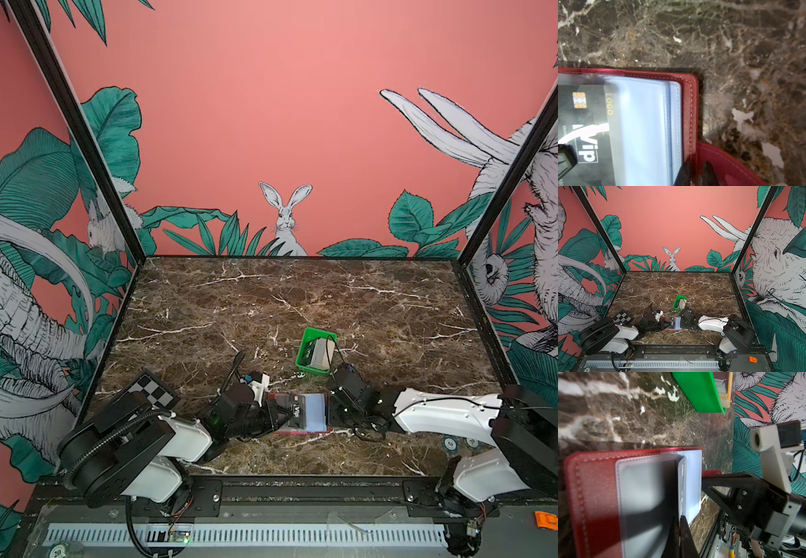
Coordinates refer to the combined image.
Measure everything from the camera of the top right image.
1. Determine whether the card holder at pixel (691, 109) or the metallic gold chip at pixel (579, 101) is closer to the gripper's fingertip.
The card holder
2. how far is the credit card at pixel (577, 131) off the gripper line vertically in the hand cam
0.011 m up
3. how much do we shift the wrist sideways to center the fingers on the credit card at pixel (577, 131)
0.086 m to the left
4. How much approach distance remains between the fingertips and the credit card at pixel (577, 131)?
0.022 m
